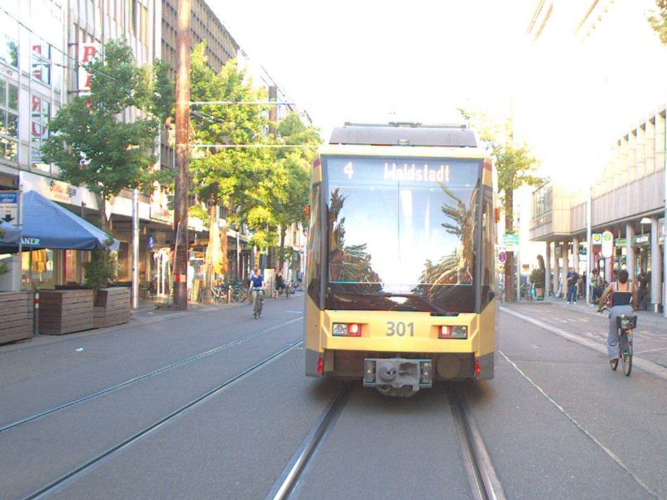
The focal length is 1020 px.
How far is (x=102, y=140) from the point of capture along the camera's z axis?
101 feet

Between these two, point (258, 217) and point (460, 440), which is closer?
point (460, 440)

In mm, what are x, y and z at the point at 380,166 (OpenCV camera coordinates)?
(555, -933, 12011)

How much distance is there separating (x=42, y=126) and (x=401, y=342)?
29553mm

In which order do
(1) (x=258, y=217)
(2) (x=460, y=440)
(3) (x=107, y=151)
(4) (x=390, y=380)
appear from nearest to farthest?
(2) (x=460, y=440)
(4) (x=390, y=380)
(3) (x=107, y=151)
(1) (x=258, y=217)

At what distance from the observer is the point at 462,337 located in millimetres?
11328

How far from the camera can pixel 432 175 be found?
12021 millimetres

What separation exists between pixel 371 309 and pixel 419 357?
0.91 m

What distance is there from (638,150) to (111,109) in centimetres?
2229

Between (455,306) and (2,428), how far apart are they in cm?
486

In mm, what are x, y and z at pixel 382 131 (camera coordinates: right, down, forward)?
(603, -1374, 12525)

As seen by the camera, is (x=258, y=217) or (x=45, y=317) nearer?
(x=45, y=317)

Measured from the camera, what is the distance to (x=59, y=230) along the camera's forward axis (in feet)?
88.1

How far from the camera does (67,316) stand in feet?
81.1

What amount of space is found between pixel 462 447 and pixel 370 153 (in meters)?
4.08

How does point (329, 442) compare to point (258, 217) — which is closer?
point (329, 442)

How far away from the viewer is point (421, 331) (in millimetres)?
11231

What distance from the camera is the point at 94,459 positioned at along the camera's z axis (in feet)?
28.9

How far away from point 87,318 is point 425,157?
642 inches

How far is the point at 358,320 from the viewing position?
11339 millimetres

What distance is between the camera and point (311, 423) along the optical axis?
10.5 meters

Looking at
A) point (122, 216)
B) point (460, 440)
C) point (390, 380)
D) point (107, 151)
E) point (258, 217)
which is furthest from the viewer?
point (258, 217)

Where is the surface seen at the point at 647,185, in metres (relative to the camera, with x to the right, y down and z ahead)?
(12.78, -2.54, 40.86)
